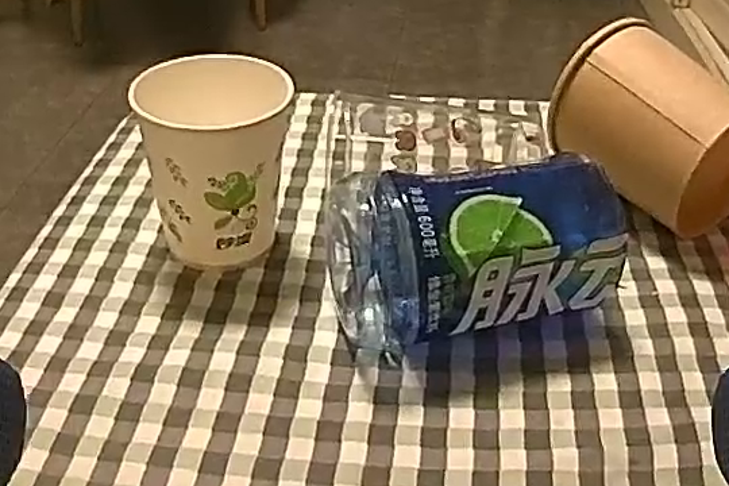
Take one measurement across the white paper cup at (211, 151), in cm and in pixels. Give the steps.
Physical span ~ 9.7 cm
Opposite edges: (211, 54), (211, 267)
Span in the image = 267 - 54 = 213 px
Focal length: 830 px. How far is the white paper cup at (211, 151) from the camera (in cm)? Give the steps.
Depth = focal length * physical span / span in the image = 830 * 9.7 / 213 = 37.8 cm
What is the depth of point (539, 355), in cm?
32.1
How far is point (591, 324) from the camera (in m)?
0.337
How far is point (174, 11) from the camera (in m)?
2.067
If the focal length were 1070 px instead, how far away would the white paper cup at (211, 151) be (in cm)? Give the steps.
Depth = focal length * physical span / span in the image = 1070 * 9.7 / 213 = 48.7 cm
